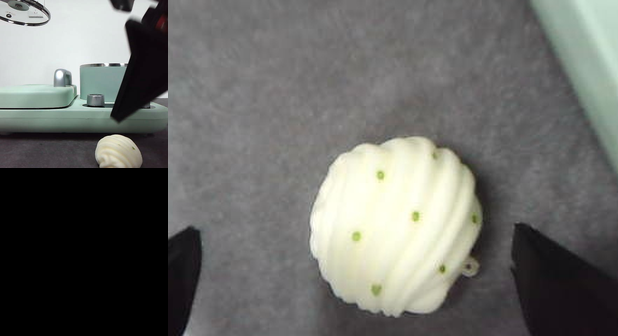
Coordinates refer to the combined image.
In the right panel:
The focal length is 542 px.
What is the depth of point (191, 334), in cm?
18.5
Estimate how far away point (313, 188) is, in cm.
19.4
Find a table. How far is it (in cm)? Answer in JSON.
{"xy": [275, 7], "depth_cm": 21.0}
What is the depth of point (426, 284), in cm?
16.0
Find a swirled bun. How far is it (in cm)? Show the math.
Pixel: (397, 225)
Edges: (396, 138), (396, 316)
Size in the image = 316 - 138 = 178 px
Actual size ≈ 5.4 cm
Depth = focal length × actual size / size in the image = 542 × 5.4 / 178 = 16.4 cm
